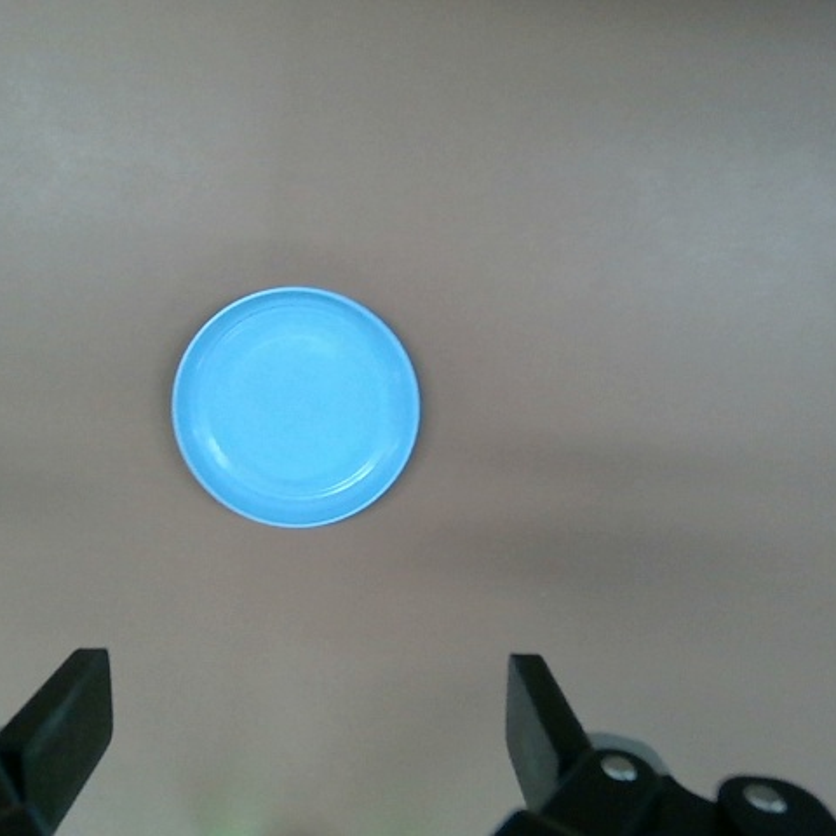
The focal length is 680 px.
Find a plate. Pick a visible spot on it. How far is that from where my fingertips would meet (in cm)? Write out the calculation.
Where the fingertips would meet: pixel (315, 666), depth: about 16.4 cm
Plate: pixel (298, 406), depth: about 56.7 cm
Ahead = object depth - fingertip depth = 56.7 - 16.4 = 40.3 cm
Right of the fingertips: about -4.0 cm
Down from the fingertips: about -7.2 cm
Distance = sqrt(ahead^2 + right^2 + down^2) = sqrt(40.3^2 + (-4.0)^2 + (-7.2)^2) = 41.1 cm
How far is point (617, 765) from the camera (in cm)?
10.4
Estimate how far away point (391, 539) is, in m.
0.598
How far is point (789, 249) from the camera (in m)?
0.553
